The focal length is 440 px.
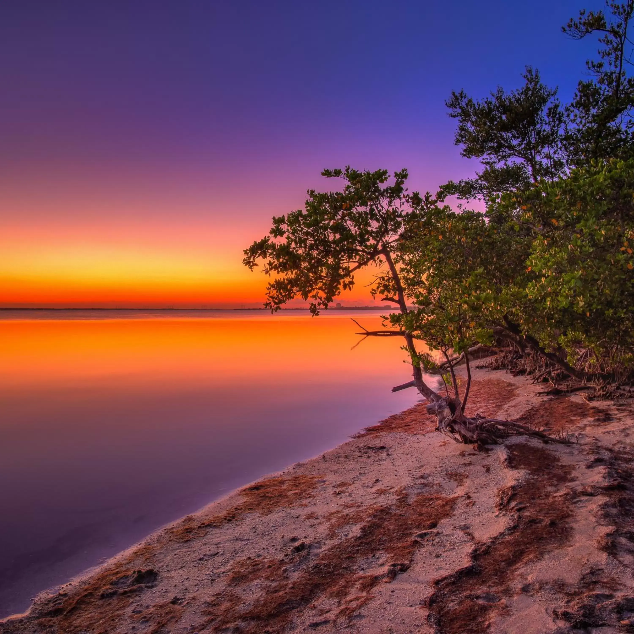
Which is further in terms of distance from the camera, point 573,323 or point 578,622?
point 573,323

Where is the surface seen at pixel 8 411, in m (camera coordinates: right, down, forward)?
(-11.71, 3.61, 16.89)

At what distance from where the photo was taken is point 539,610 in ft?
13.5

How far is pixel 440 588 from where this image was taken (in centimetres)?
468

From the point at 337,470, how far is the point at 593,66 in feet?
49.9

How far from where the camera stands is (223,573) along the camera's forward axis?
566 centimetres

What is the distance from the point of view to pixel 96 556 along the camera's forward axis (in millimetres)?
7027

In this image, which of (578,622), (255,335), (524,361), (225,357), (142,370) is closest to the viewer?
(578,622)

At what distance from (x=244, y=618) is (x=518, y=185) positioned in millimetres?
18489

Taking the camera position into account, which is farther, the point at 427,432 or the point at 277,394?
the point at 277,394

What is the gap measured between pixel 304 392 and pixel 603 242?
606 inches

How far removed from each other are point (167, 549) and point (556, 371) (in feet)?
45.6

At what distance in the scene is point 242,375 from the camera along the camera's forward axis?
979 inches

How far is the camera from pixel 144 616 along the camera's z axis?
4.89 m

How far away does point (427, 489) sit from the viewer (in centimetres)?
772

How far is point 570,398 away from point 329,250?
357 inches

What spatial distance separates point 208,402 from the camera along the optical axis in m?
18.3

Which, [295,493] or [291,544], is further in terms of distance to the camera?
[295,493]

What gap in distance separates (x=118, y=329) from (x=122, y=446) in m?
53.8

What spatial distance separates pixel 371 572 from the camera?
17.1 feet

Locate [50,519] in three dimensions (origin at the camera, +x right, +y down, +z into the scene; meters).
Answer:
(-5.02, 3.81, 8.38)

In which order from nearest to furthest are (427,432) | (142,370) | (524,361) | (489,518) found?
1. (489,518)
2. (427,432)
3. (524,361)
4. (142,370)

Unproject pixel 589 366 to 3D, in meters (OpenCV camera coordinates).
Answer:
(8.80, 1.59, 14.34)
